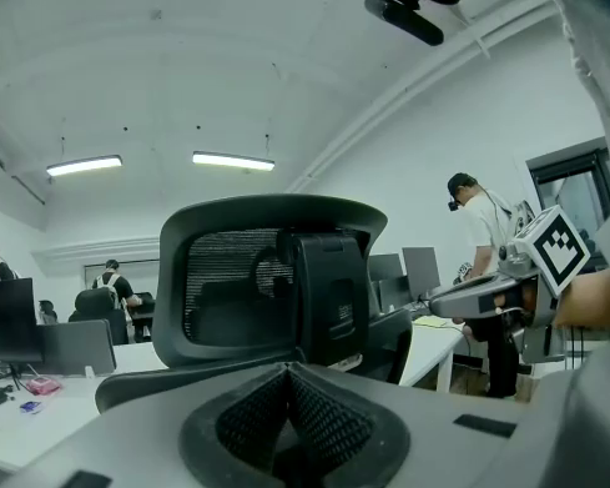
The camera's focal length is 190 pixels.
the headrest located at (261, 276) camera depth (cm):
20
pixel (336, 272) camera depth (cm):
15
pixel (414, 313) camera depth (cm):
110
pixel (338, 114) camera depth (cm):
271
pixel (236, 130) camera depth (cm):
270
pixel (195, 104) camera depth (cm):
204
